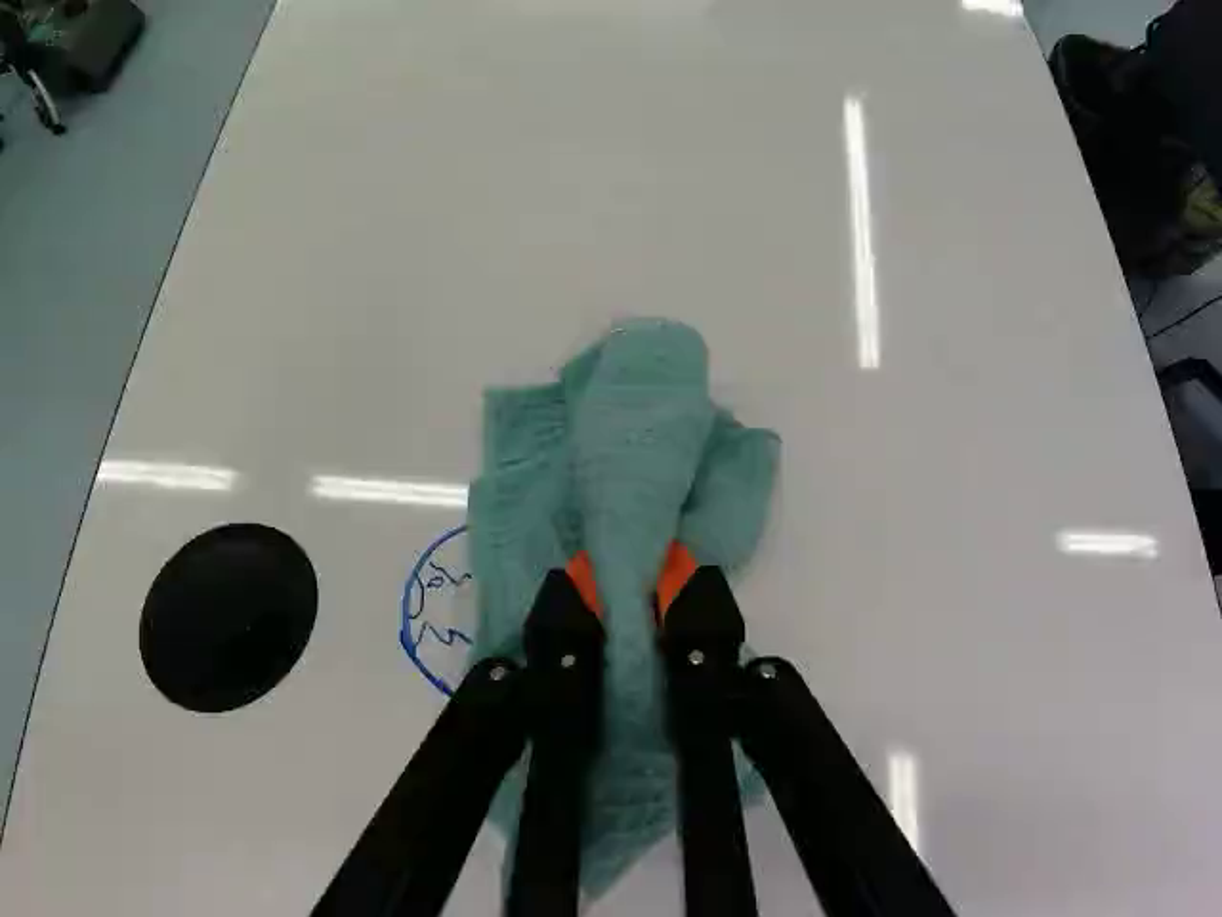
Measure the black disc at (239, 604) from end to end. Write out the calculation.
Actual span ≈ 9.0 cm
Endpoints: (157, 688), (298, 546)
Apparent span = √((298 − 157)² + (688 − 546)²) = 200 px
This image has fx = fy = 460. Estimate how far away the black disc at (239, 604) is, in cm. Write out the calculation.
Depth = focal length × actual span / apparent span = 460 × 9.0 / 200 = 20.7 cm
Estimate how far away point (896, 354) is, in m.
0.257
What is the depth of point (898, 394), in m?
0.250
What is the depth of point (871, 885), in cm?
7.8
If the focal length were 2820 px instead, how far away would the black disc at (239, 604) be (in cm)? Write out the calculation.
Depth = focal length × actual span / apparent span = 2820 × 9.0 / 200 = 126.9 cm
